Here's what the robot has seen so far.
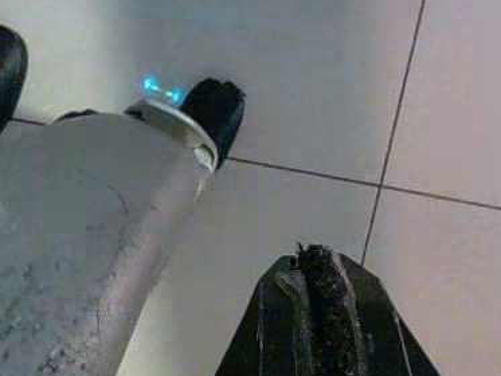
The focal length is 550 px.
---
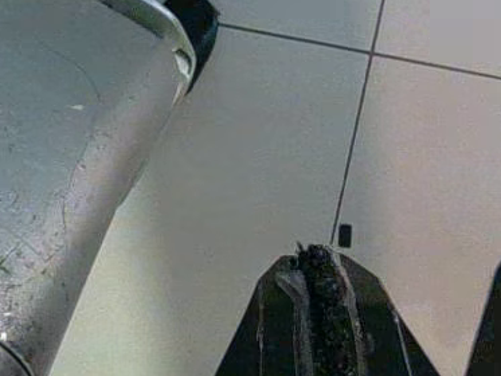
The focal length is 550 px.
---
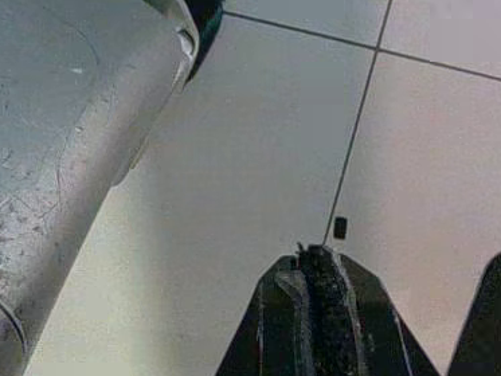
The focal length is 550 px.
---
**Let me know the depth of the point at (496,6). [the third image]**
The point at (496,6) sits about 62.0 cm away.

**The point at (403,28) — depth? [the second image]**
Its depth is about 62.1 cm.

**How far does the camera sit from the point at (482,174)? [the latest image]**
Depth: 66.7 cm.

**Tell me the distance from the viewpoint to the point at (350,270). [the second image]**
It's about 9.2 cm away.

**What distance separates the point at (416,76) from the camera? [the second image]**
I'd estimate 63.1 cm.

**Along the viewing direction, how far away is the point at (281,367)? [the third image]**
Maybe 7.4 cm.

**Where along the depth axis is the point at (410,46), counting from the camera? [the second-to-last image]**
Around 62.5 cm.

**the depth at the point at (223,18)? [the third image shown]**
Somewhere near 60.2 cm.

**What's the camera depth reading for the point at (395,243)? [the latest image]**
About 67.6 cm from the camera.

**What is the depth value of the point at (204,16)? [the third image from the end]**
62.5 cm, roughly.

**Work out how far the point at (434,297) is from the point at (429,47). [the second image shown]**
About 30.6 cm apart.

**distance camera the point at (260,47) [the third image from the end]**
Close to 63.3 cm.

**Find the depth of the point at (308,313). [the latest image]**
Maybe 8.4 cm.

